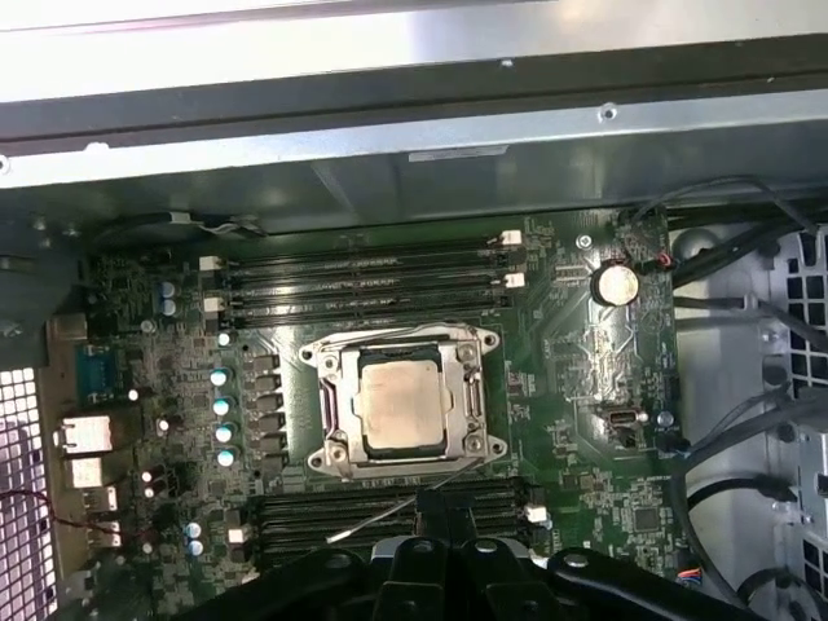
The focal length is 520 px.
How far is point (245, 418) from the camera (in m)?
0.266
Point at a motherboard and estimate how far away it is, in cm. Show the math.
Pixel: (277, 384)
Edges: (62, 439), (676, 389)
Apparent size = √((676 - 62)² + (439 - 389)²) = 616 px
Physical size ≈ 30.0 cm
Distance = focal length · physical size / apparent size = 520 · 30.0 / 616 = 25.3 cm
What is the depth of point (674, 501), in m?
0.256
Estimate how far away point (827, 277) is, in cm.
24.1
